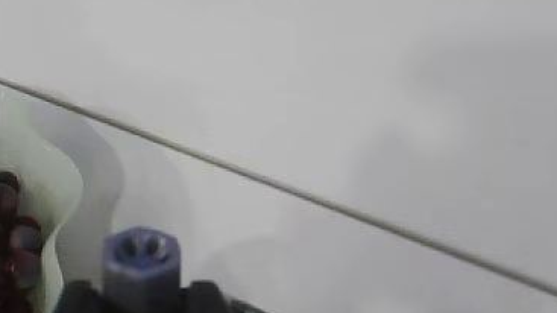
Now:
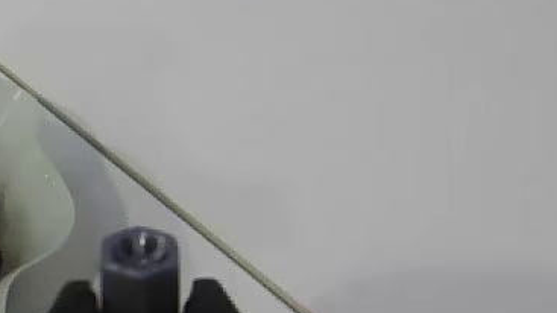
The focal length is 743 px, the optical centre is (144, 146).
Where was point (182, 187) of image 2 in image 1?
[157, 119]
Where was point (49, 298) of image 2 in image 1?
[86, 241]
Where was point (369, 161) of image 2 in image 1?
[293, 47]
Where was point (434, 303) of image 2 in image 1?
[370, 141]
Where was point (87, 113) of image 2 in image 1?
[61, 85]
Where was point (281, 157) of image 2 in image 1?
[225, 68]
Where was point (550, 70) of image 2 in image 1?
out of view
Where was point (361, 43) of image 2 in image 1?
out of view
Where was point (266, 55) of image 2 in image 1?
out of view
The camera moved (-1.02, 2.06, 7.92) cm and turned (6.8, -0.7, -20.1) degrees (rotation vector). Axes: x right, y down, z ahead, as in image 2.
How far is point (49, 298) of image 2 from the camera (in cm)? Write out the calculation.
Match in image 1: (86, 241)
Lens distortion: small
Corrected for the turn = (86, 241) rotated by (-6.8, 0.7, 20.1) degrees = (49, 306)
Disparity in y = 306 - 298 = 8 px, too small to triangulate
Depth ≈ 33.7 cm
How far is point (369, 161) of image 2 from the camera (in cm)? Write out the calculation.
Match in image 1: (293, 47)
Lens distortion: small
Corrected for the turn = (293, 47) rotated by (-6.8, 0.7, 20.1) degrees = (311, 192)
Disparity in x = 311 - 369 = -58 px
Pixels from centre = 311 - 144 = 167 px
Depth = (focal length × move right - pixels from centre × move ahead) / disparity = (743 × (-1.02) - 167 × 7.92) / (-58) = (-757.86 - 1322.64) / (-58) = -2080.5 / (-58) = 35.9 cm
